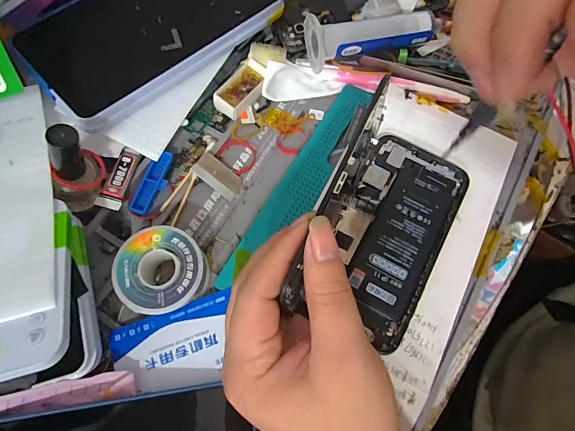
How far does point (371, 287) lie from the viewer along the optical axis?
247 millimetres

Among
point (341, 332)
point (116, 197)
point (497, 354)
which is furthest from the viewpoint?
point (497, 354)

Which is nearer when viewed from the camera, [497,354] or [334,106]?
[334,106]

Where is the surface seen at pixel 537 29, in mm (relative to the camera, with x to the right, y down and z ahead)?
(79, -59, 117)

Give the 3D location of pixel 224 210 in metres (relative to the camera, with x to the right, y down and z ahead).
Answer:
(-0.047, -0.004, 0.277)

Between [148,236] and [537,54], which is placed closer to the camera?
[537,54]

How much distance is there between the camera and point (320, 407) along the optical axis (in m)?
0.16

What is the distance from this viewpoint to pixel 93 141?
0.26 meters

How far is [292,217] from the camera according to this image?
0.888 ft

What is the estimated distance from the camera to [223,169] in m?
0.28

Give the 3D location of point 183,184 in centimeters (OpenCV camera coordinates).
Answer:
(-7.8, -2.3, 27.7)

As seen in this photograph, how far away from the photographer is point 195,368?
233mm

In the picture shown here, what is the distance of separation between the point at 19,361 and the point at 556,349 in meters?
0.42

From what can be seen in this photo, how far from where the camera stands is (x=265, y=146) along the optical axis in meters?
0.30

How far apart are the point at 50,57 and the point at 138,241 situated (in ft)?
0.49

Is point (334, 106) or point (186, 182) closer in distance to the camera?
point (186, 182)

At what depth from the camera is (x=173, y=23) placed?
29.2 cm

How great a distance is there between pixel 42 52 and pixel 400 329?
1.016 feet

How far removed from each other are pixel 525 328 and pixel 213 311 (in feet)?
1.14

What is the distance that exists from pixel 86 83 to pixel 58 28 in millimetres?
49

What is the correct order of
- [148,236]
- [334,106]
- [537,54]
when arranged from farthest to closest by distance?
[334,106] → [148,236] → [537,54]

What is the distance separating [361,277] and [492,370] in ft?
0.85

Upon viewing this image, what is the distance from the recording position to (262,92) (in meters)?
0.30
